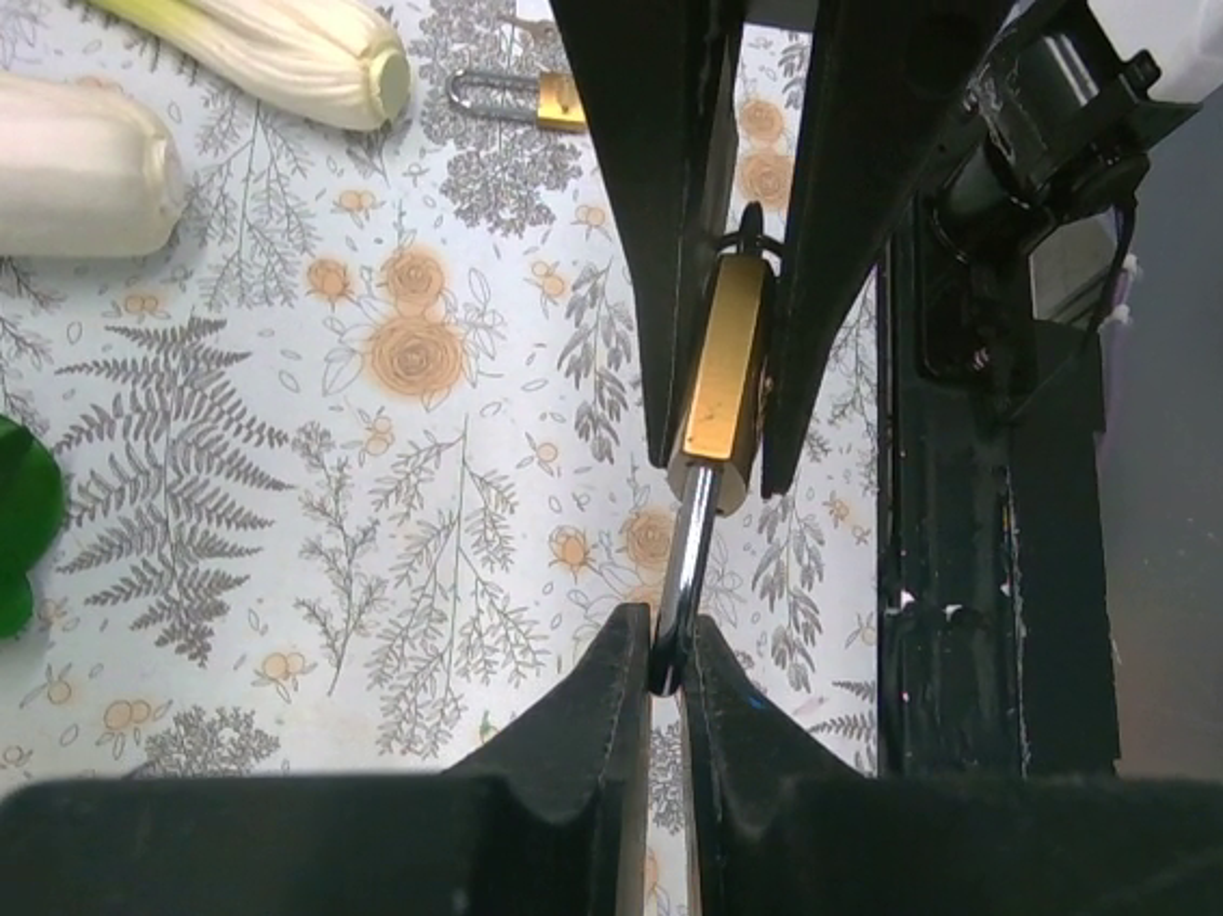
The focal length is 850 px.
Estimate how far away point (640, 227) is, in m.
0.116
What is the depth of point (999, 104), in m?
0.387
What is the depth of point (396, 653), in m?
0.362
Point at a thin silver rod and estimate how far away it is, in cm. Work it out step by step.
Pixel: (694, 530)
Endpoints: (662, 695), (706, 466)
Apparent size = √((706 - 662)² + (695 - 466)²) = 233 px
Physical size ≈ 3.4 cm
Depth = focal length × physical size / apparent size = 850 × 3.4 / 233 = 12.4 cm
